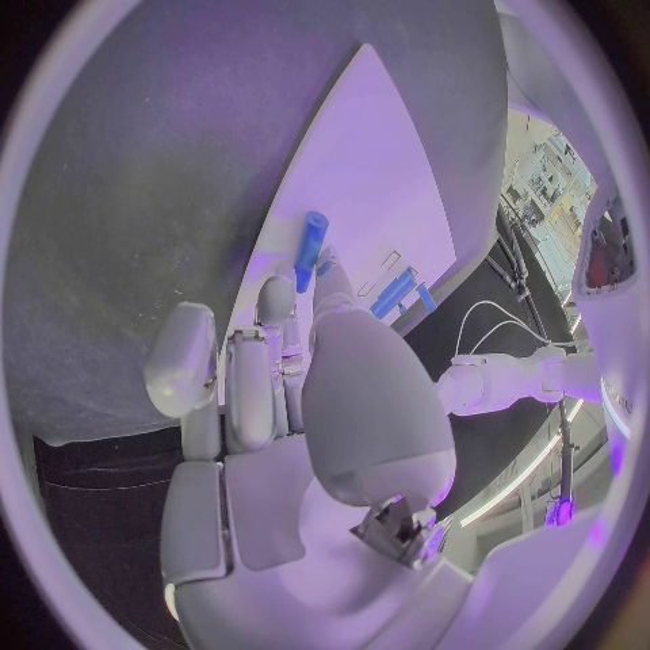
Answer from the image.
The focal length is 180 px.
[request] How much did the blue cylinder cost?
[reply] I can't tell its price from the photo.
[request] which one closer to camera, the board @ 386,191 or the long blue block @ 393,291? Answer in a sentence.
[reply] Comparing the board @ 386,191 with the long blue block @ 393,291, the nearer to the camera is the board.
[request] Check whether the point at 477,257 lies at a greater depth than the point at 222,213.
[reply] yes
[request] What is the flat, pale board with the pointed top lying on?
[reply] A dark grey surface
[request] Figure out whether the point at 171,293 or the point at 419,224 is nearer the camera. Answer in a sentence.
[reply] For the point at 419,224 versus the point at 171,293, closer to the camera is the point at 171,293.
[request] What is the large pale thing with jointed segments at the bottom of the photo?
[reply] A robot hand
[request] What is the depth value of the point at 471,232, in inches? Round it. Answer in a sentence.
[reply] In this image, the depth of the point at 471,232 is roughly 10 inches.
